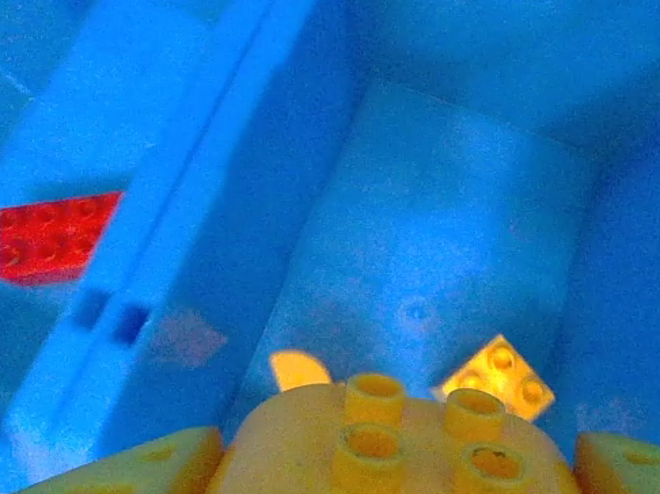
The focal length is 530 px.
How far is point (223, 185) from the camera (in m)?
0.14
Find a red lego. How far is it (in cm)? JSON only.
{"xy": [46, 239], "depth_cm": 22.5}
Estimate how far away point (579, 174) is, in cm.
26.6
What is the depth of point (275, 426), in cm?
7.5
